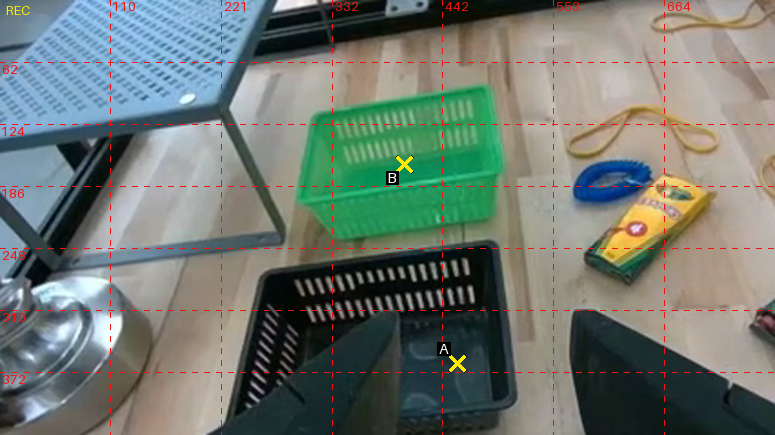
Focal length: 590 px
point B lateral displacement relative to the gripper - Left: 3.8 centimeters.
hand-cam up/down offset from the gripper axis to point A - Down: 15.0 centimeters.
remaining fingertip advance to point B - 40.7 centimeters.
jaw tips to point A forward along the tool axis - 22.4 centimeters.
